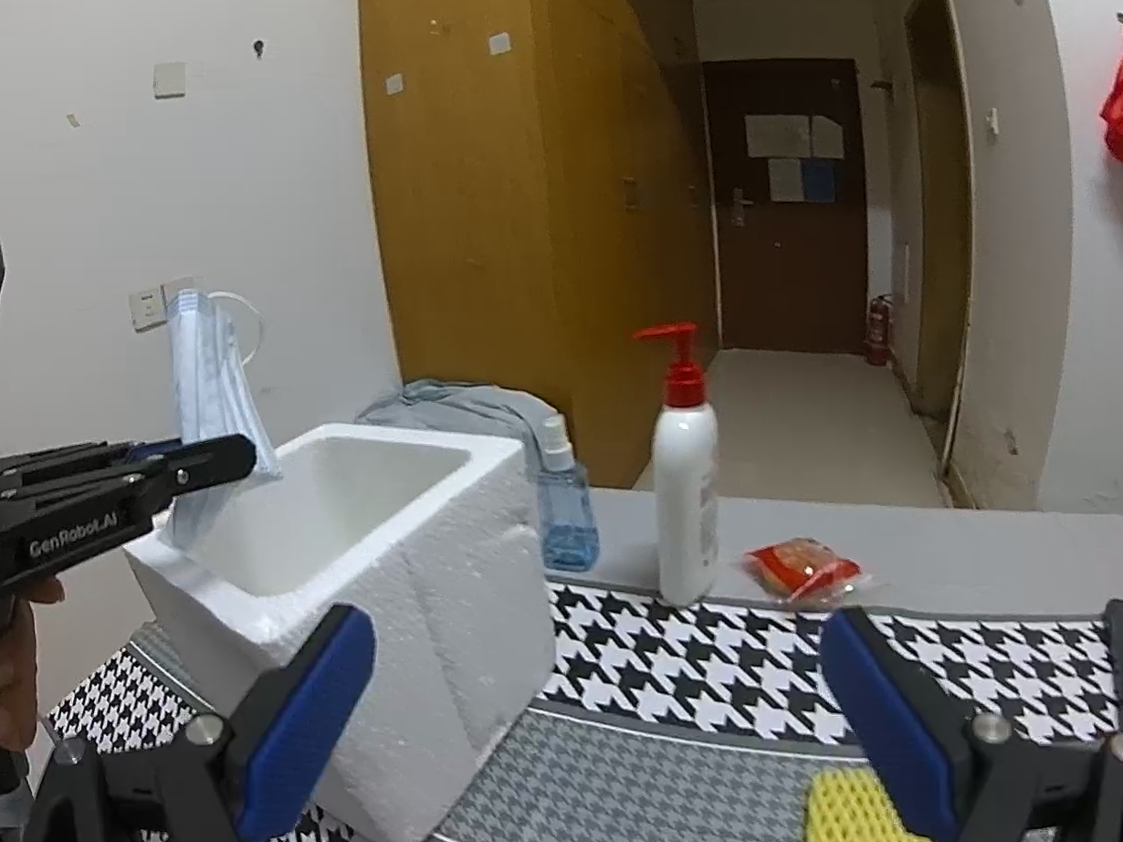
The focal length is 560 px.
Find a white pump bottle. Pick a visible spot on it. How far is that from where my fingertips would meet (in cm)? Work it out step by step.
Where the fingertips would meet: pixel (600, 606), depth ≈ 12.9 cm
White pump bottle: pixel (687, 489), depth ≈ 36.0 cm
Ahead = object depth - fingertip depth = 36.0 - 12.9 = 23.1 cm
Right of the fingertips ≈ 5.8 cm
Down from the fingertips ≈ -1.2 cm
Total distance = √(ahead² + right² + down²) = √(23.1² + 5.8² + (-1.2)²) = 23.8 cm
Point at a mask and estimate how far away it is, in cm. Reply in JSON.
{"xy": [206, 370], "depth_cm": 19.9}
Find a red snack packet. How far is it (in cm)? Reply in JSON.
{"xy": [810, 569], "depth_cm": 37.9}
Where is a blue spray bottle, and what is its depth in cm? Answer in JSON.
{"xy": [565, 505], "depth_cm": 44.1}
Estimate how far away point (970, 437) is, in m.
1.627
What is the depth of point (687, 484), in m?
0.359
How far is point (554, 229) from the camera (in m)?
1.376
